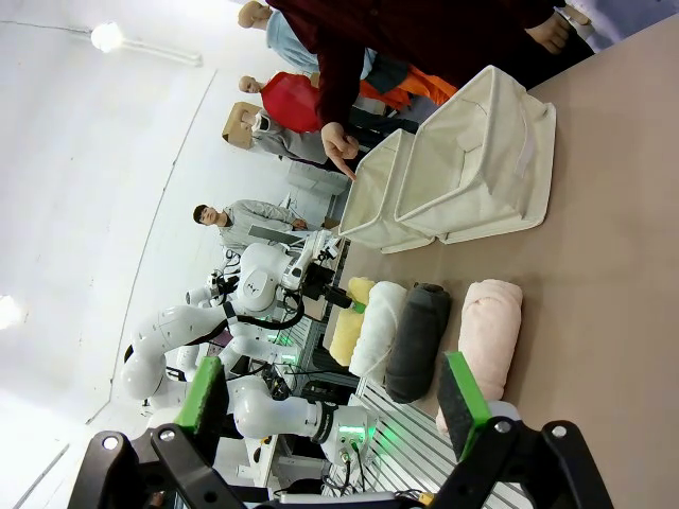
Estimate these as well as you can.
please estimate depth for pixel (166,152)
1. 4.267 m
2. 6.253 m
1. 4.267 m
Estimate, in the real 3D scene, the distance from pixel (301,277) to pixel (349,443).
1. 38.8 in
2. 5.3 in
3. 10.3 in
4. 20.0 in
4. 20.0 in
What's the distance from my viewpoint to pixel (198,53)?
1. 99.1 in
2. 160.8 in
2. 160.8 in
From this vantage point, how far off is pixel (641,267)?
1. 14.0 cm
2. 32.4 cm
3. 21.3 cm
2. 32.4 cm
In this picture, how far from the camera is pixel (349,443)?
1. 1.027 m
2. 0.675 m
1. 1.027 m
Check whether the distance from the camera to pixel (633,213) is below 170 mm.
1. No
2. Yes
1. No
